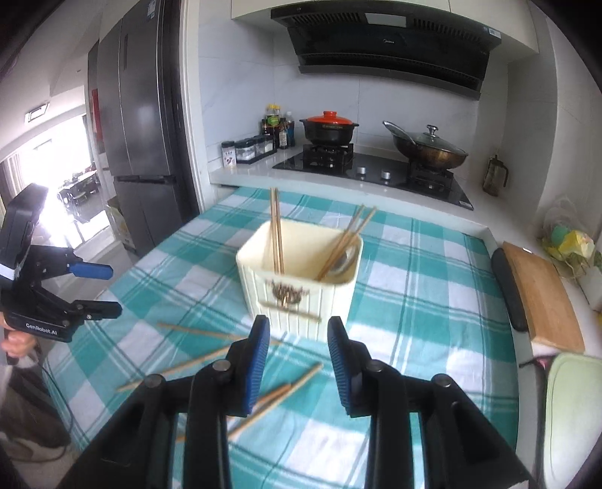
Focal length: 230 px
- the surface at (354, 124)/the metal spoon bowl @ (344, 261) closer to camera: The metal spoon bowl @ (344, 261)
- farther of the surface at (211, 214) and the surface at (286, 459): The surface at (211, 214)
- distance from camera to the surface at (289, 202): 28.2 inches
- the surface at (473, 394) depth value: 9.3 inches
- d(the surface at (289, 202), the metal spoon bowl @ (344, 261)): 16.6 inches
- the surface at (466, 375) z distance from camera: 10.4 inches
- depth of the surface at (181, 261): 19.6 inches
